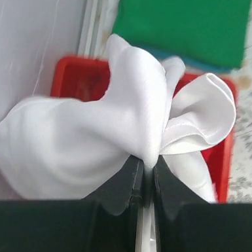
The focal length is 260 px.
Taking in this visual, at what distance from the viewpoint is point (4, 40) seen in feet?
0.842

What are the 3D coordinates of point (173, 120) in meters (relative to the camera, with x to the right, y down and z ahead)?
(0.026, -0.003, 0.142)

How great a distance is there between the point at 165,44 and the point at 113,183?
0.400 meters

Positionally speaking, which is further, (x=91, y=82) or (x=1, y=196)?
(x=91, y=82)

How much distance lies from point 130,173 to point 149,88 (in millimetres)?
50

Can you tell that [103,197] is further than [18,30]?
No

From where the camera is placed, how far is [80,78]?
446 mm

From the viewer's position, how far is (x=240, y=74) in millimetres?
483

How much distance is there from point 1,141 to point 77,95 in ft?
0.714

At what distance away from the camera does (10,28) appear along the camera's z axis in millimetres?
263

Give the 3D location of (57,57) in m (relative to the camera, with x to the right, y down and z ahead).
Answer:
(-0.107, -0.108, 0.413)

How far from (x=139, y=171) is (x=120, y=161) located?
3.8 centimetres

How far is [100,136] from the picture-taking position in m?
0.149

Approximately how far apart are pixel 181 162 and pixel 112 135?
4.7cm

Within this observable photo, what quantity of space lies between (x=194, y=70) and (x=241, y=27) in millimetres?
119

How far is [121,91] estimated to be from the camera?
0.480 ft

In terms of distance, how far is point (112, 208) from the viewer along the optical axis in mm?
70

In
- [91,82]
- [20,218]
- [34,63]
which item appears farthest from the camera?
[91,82]

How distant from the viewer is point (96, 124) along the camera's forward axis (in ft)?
0.485

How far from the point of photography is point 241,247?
0.029m

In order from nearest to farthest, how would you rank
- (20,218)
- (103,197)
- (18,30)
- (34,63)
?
1. (20,218)
2. (103,197)
3. (18,30)
4. (34,63)

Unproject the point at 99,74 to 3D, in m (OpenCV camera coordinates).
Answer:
(-0.043, -0.085, 0.432)

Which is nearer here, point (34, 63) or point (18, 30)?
point (18, 30)
